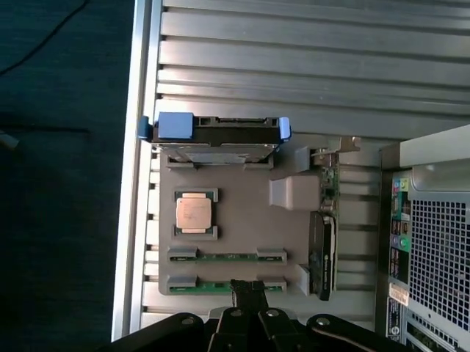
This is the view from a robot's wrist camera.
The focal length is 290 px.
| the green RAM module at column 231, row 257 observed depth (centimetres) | 36 |
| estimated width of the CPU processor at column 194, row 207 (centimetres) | 5 |
